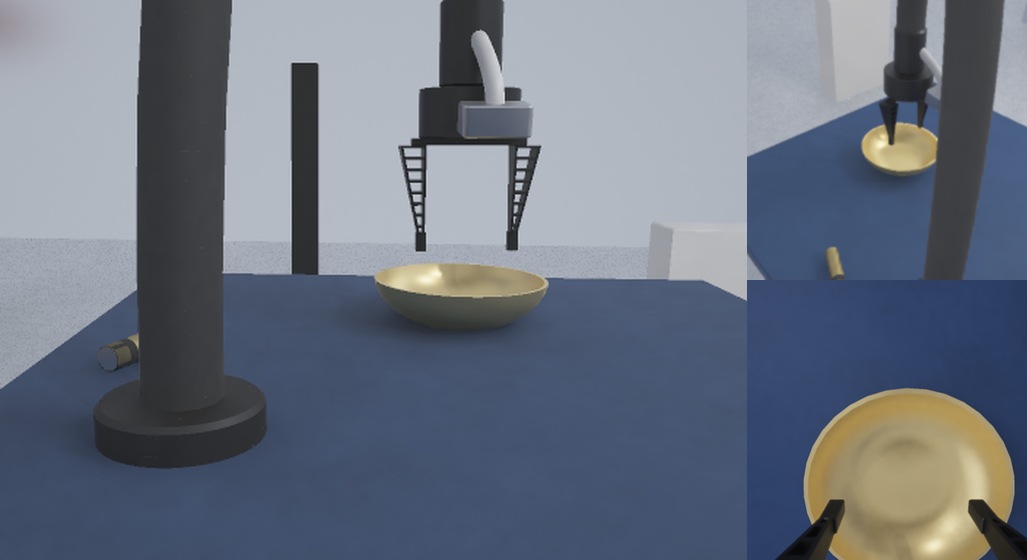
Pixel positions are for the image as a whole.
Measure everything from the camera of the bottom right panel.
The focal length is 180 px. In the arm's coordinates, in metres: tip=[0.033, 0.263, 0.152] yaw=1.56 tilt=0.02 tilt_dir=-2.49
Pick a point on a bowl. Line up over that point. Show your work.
Bowl: at (908, 482)
Where the gripper would land: (902, 465)
Gap right in the image ~ 0.006 m
Gap up in the image ~ -0.016 m
Image right, in the arm's axes = (cos(yaw), sin(yaw)) = (cos(1.56), sin(1.56)) = (0.011, 1.000)
Image up, in the arm's axes = (-sin(yaw), cos(yaw)) = (-1.000, 0.011)
Move = gap right * image right + gap up * image up = 0.006 * (0.011, 1.000) + (-0.016) * (-1.000, 0.011) = (0.016, 0.006) m
New position = tip + move = (0.033, 0.263) + (0.016, 0.006) = (0.049, 0.269) m
Distance to move = sqrt(0.016**2 + 0.006**2) = 0.017 m
Already lined up (within 0.02 m)? 0.017 < 0.02, so yes
